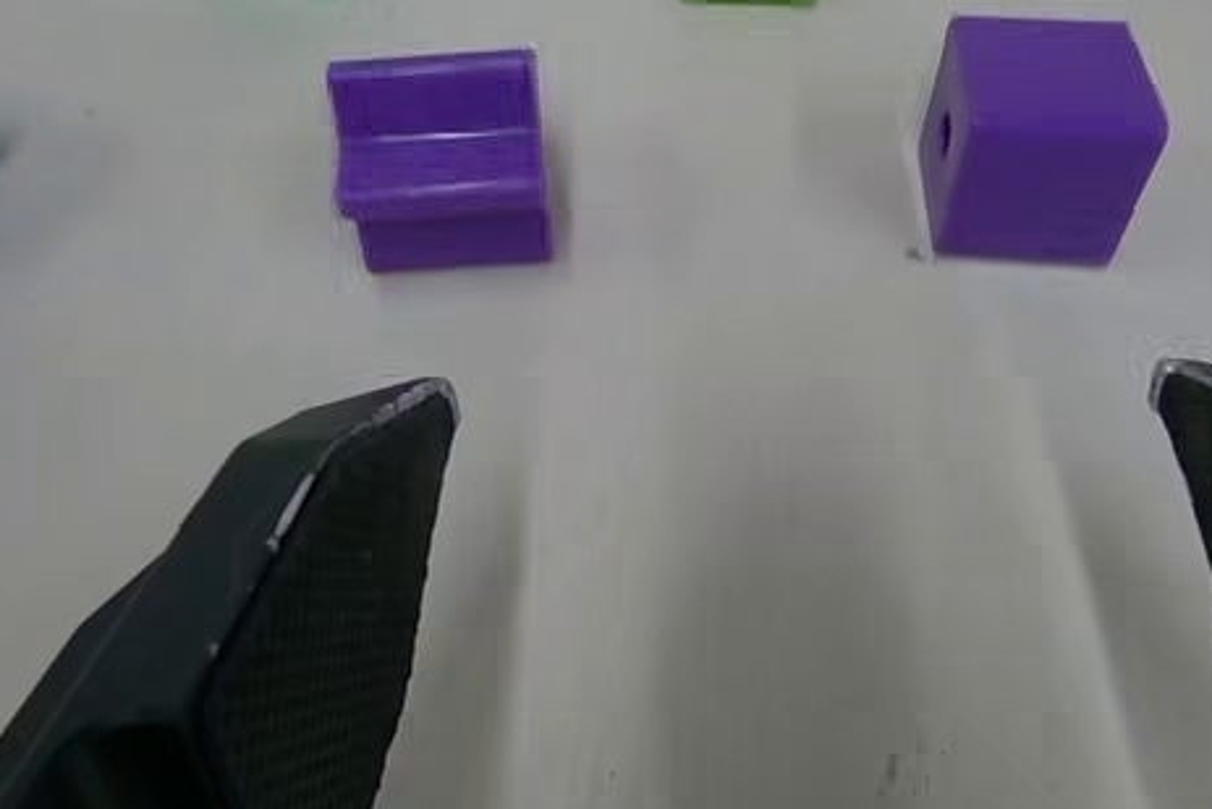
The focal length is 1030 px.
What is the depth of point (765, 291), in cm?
16.0
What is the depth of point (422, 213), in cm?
14.7
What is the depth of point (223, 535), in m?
0.067
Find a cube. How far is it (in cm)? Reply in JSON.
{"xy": [1040, 132], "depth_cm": 14.5}
